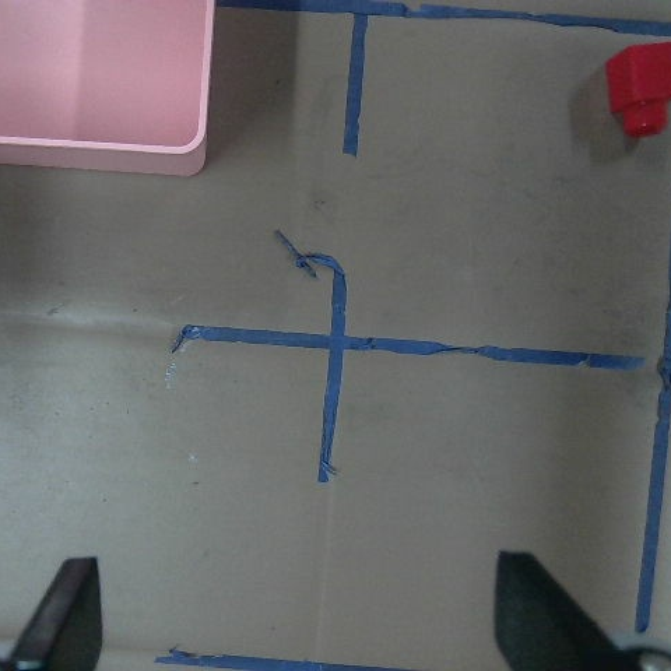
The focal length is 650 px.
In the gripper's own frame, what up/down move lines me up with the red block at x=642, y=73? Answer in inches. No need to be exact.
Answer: It's 8 in up.
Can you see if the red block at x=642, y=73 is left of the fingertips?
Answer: No
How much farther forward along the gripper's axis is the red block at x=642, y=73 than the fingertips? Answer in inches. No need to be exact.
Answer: 12 in in the pointing direction.
